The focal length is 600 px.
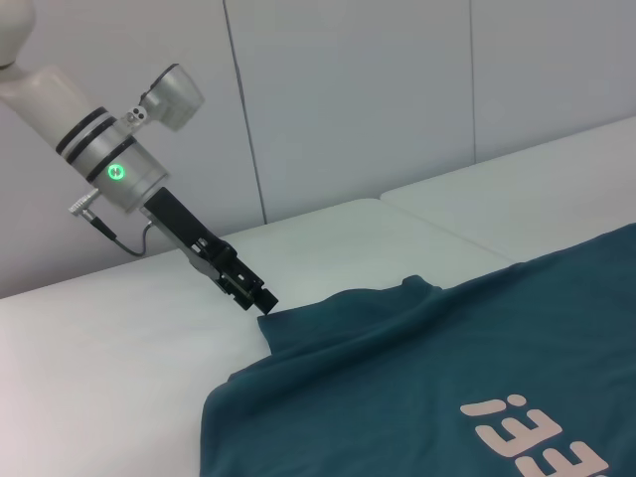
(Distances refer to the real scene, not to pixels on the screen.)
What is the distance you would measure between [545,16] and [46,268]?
2.757ft

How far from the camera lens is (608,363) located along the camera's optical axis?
19.40 inches

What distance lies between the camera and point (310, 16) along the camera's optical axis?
83.2 cm

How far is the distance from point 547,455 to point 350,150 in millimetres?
603

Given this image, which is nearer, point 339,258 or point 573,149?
point 339,258

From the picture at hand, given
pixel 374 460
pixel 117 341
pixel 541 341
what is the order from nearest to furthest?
pixel 374 460 → pixel 541 341 → pixel 117 341

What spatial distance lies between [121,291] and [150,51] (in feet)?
1.00

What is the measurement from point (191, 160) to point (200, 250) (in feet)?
1.16

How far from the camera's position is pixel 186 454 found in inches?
17.96

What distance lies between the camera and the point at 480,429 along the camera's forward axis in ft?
1.44

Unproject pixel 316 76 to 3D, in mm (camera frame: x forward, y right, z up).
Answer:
(865, -10, 236)

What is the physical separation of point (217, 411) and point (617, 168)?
28.35 inches

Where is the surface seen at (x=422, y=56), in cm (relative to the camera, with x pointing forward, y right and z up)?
(91.7, 15.0, 28.0)

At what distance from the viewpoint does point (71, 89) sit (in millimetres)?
478

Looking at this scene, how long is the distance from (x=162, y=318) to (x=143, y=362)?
0.280ft

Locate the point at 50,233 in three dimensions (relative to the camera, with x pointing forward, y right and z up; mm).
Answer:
(799, -360, 10)

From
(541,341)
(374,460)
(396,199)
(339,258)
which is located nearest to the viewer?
(374,460)

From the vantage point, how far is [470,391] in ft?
1.57

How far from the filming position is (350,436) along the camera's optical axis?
17.61 inches

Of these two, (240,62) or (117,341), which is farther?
(240,62)

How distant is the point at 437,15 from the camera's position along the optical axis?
90.2 centimetres

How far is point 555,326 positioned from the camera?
55.0 centimetres

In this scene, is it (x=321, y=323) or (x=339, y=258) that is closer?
(x=321, y=323)
